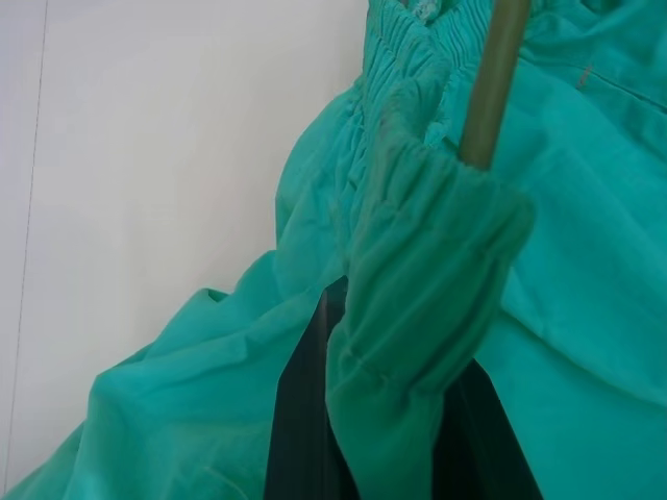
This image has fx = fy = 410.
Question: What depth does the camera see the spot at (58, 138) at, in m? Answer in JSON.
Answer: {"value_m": 0.270}

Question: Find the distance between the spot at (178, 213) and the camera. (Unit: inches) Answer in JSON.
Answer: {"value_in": 8.7}

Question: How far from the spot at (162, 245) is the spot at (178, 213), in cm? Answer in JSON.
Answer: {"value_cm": 2.0}

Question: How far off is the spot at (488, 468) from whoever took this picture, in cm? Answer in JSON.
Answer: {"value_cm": 5.5}

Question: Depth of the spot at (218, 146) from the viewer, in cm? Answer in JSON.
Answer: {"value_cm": 22.9}

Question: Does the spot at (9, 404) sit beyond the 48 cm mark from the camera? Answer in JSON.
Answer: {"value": false}

